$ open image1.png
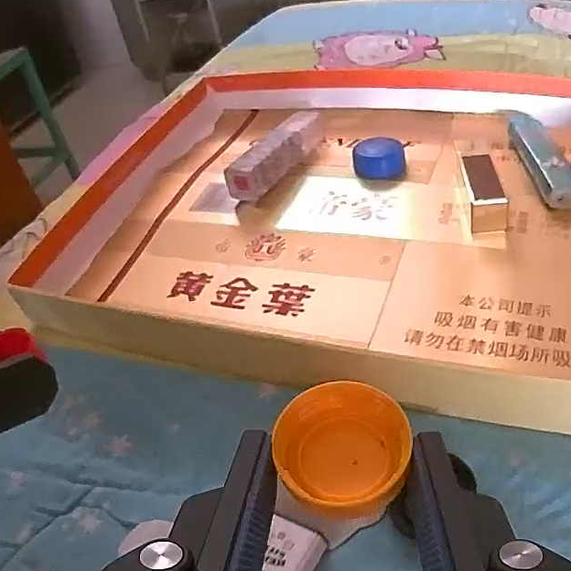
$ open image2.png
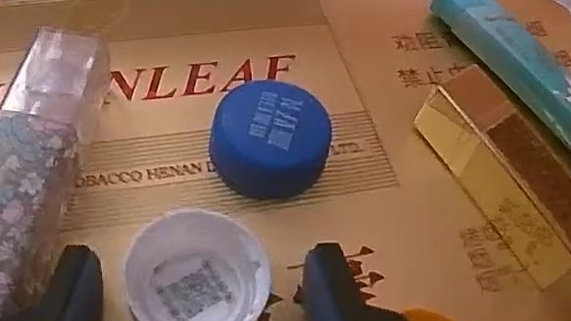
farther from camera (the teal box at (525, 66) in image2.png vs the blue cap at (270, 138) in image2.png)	the teal box
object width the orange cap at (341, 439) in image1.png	3.0 centimetres
